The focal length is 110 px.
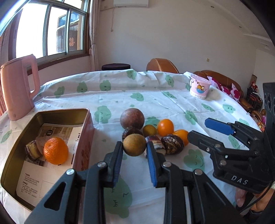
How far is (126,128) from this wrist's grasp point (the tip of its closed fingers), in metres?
0.05

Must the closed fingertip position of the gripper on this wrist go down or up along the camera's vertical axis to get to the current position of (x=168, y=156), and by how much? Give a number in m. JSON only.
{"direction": "down", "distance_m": 0.033}

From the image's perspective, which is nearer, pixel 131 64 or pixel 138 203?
pixel 138 203

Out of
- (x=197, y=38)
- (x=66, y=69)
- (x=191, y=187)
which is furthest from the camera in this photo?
(x=197, y=38)

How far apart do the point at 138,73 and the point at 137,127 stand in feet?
1.01

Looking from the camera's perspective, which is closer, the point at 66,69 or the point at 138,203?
the point at 138,203

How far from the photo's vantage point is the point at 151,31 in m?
1.76

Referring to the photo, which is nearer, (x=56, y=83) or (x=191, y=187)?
(x=191, y=187)

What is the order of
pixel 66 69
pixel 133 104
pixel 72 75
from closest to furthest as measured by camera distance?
1. pixel 133 104
2. pixel 72 75
3. pixel 66 69

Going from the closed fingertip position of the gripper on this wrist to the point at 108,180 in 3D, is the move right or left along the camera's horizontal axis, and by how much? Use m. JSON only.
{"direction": "left", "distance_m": 0.018}

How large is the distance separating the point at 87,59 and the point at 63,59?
830 millimetres

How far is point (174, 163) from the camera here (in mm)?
156

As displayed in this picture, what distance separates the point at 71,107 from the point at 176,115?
300 mm

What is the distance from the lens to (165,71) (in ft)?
3.99

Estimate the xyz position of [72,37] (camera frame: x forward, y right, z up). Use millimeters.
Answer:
(1254, -1147, 1488)

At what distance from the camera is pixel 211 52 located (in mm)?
1797

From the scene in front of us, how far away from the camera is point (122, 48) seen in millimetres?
2025

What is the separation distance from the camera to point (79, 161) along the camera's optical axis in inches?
4.43

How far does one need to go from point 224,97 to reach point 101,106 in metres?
0.52

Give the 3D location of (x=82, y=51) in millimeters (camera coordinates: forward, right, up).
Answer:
(1654, -1078, 1378)

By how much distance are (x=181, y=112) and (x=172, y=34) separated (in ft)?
8.23

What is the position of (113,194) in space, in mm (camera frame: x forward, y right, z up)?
(110, -28, -101)

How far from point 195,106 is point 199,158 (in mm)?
225

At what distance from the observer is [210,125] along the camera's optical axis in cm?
15.5

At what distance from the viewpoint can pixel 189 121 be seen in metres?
0.25

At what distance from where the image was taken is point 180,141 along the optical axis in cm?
15.6

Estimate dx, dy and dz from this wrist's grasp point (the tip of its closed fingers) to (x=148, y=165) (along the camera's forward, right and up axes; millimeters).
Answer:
(22, 21, -40)
